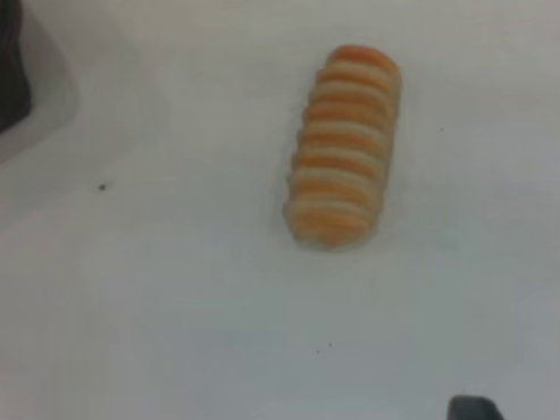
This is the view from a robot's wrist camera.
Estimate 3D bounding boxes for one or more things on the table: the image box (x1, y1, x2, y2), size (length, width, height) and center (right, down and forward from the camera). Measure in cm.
- orange toy bread: [284, 45, 401, 247]; [13.5, 6.0, 4.8]; [4.5, -3.8, 46.9] cm

